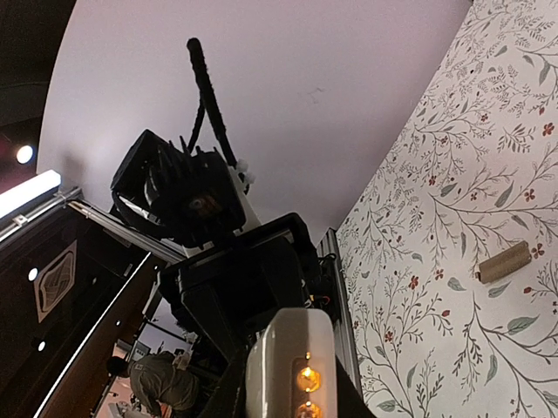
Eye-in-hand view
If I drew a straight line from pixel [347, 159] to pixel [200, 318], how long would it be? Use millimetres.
614 millimeters
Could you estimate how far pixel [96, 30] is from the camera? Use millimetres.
588 millimeters
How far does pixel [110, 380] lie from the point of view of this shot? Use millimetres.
2751 millimeters
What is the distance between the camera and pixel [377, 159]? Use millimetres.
695 millimeters
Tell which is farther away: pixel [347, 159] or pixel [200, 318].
pixel [347, 159]
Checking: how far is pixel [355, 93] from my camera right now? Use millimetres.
638 millimeters
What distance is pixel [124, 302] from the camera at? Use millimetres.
4658 millimeters
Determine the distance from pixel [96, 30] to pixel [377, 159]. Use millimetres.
815 millimeters
